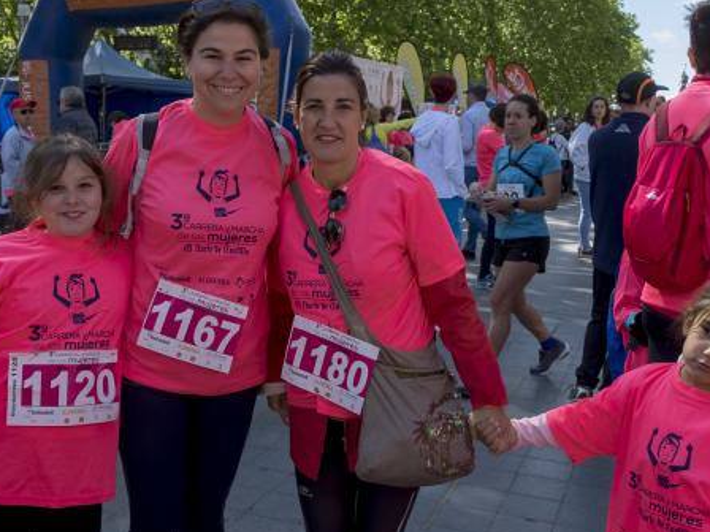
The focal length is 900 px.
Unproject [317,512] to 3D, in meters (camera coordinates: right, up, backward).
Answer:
(-0.11, -0.69, -2.51)

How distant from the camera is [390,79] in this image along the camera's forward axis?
1506 centimetres

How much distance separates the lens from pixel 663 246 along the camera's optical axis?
2.92 m

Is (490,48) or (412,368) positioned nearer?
(412,368)

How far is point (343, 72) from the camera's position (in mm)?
2379

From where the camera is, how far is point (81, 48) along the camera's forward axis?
36.8 ft

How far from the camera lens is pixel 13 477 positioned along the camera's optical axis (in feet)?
7.46

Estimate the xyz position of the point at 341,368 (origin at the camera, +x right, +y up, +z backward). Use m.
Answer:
(-0.04, -0.27, -2.39)

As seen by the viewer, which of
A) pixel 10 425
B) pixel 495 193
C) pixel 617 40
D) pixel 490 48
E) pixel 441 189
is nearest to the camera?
pixel 10 425

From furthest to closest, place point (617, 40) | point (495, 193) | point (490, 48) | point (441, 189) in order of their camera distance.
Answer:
point (617, 40)
point (490, 48)
point (441, 189)
point (495, 193)

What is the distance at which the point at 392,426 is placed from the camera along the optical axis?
2.37 meters

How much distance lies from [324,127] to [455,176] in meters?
5.77

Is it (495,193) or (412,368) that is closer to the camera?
(412,368)

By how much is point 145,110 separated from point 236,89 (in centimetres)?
1561

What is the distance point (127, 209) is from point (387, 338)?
0.80 meters

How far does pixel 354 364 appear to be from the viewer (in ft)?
7.80

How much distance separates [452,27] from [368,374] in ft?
83.9

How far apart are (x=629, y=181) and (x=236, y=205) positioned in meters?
3.27

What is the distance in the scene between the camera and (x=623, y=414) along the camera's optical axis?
7.82ft

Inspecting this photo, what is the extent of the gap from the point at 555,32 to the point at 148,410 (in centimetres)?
4704

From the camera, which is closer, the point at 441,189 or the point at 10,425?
the point at 10,425

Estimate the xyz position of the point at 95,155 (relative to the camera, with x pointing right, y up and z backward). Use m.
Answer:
(-0.71, 0.30, -2.42)

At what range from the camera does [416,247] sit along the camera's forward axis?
2386 mm
